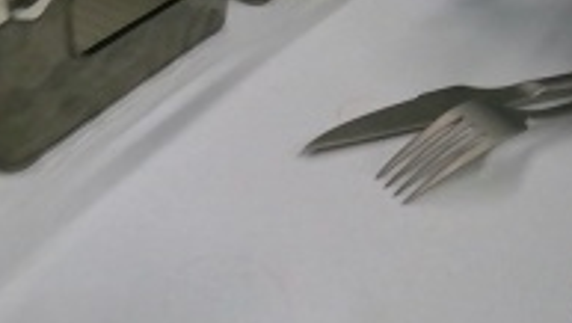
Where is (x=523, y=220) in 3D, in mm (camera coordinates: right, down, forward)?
(87, 23, 251)

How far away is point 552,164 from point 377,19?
124mm

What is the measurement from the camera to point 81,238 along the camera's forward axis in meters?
0.204

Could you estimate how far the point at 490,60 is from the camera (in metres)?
0.343

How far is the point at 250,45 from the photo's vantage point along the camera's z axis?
1.038ft

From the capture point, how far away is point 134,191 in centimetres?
22.6

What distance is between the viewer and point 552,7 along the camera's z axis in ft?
1.324

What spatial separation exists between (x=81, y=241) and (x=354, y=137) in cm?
12.0

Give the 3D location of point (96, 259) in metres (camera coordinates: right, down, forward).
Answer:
(-0.061, 0.031, 0.199)

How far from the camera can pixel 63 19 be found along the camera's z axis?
20.9 centimetres

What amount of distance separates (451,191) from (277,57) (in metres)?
0.106

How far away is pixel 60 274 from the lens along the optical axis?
0.628 feet

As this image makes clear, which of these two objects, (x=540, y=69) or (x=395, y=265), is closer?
(x=395, y=265)

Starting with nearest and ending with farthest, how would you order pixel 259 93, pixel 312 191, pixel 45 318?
pixel 45 318
pixel 312 191
pixel 259 93

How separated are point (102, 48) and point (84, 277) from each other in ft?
0.293

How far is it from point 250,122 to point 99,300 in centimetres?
10.9

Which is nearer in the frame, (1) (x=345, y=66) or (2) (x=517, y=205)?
(2) (x=517, y=205)

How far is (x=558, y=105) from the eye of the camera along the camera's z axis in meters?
0.313

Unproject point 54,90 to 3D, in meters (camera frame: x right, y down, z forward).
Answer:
(-0.082, -0.025, 0.221)

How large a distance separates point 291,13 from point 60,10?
165 mm

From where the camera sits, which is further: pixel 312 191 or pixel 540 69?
pixel 540 69

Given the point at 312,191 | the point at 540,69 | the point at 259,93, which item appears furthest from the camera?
the point at 540,69

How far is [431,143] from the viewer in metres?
0.264
